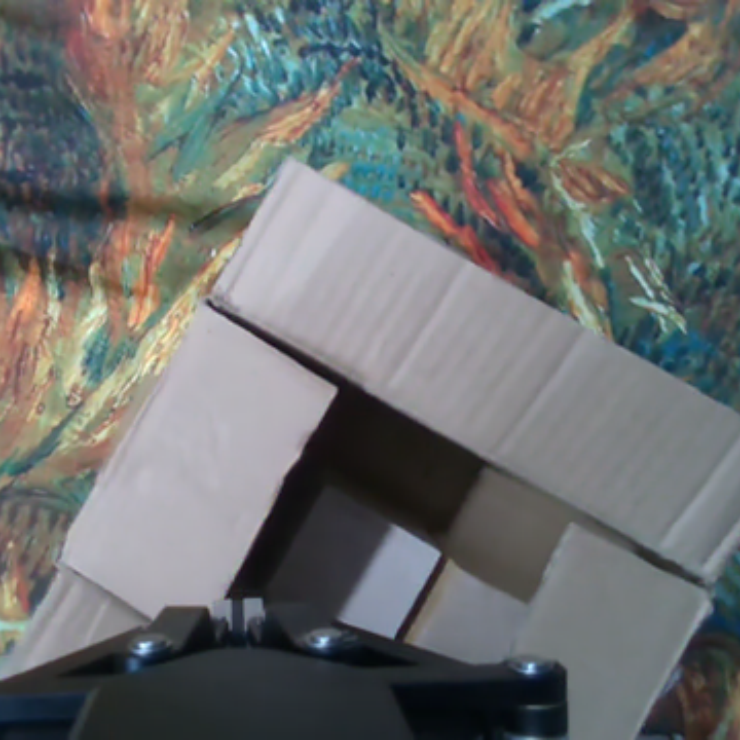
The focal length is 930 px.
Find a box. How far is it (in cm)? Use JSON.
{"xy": [502, 504], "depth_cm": 45.3}
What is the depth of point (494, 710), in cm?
11.7
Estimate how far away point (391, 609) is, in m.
0.40
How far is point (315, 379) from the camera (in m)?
0.31
